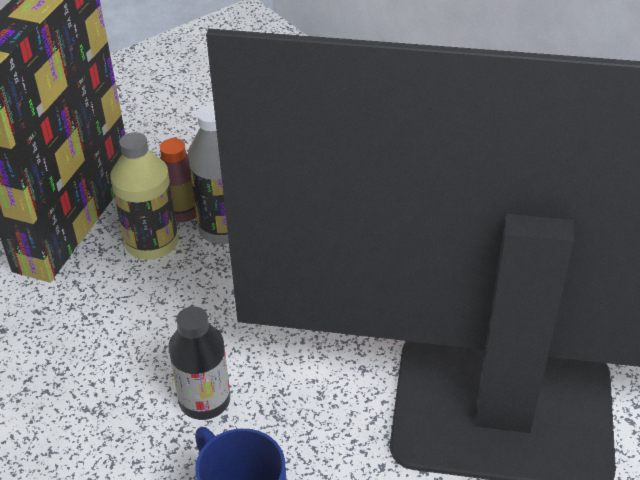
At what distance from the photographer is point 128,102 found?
1.43m

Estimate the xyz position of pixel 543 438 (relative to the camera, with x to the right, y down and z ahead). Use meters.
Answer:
(0.222, 0.197, 1.010)

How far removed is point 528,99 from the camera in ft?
2.52

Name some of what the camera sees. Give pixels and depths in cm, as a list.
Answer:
- mug [238,456]: 95.3 cm

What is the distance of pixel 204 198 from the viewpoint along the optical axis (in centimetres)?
117.9

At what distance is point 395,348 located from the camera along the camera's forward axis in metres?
1.11

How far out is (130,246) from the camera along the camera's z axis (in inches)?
47.39

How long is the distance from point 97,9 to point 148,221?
0.803 feet

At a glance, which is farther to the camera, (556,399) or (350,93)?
(556,399)

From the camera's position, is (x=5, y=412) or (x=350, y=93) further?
(x=5, y=412)

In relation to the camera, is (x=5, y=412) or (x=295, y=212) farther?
(x=5, y=412)

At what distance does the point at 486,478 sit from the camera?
98.6cm

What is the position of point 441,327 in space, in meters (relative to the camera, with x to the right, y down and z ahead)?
(0.115, 0.083, 0.965)

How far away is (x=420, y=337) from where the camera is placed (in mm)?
979

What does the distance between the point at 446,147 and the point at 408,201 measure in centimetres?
6.8

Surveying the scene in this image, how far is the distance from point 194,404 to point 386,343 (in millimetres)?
224

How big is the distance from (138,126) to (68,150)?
0.25 meters

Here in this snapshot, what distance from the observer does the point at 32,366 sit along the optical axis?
1.10m
